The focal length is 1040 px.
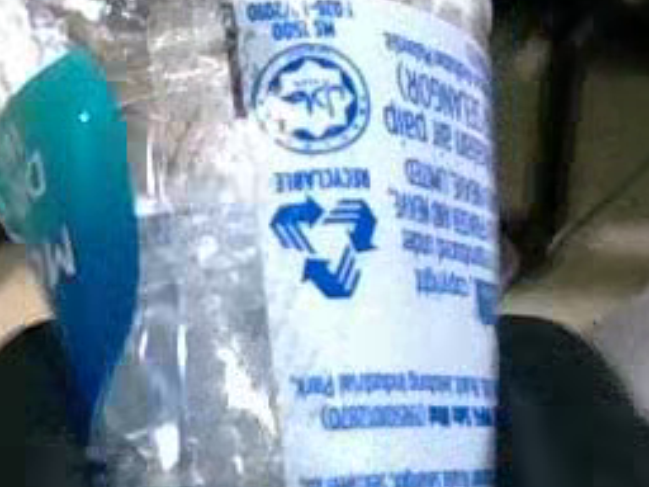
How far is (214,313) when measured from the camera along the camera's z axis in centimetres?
7.3

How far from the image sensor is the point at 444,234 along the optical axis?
78 millimetres

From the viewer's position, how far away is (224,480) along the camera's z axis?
7.2cm

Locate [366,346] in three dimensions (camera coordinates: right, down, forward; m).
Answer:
(0.003, 0.007, 0.073)

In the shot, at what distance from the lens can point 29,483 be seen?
0.07m

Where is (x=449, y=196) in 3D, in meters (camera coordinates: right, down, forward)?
(0.009, -0.004, 0.079)

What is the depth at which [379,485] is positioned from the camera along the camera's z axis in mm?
73

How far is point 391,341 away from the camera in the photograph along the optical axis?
0.243 feet

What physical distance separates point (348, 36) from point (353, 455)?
3.1cm

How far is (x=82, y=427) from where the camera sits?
7.5cm

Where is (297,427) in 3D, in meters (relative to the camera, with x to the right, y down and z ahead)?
(-0.002, 0.013, 0.072)

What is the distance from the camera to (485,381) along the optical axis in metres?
0.08

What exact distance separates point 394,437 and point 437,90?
0.03 metres

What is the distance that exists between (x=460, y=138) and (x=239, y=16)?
2.0 cm

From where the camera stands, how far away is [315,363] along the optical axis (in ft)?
0.24
